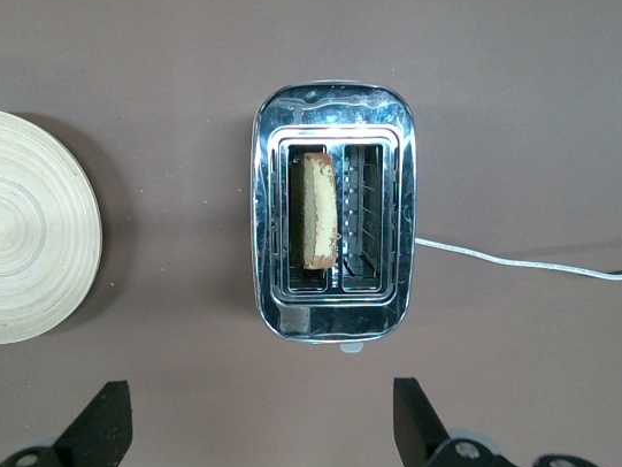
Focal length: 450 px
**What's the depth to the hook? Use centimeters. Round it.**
No hook visible.

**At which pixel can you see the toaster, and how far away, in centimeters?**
<336, 321>, 43 centimeters

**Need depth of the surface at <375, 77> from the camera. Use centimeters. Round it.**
57 centimeters.

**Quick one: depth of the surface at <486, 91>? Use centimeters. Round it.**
58 centimeters.

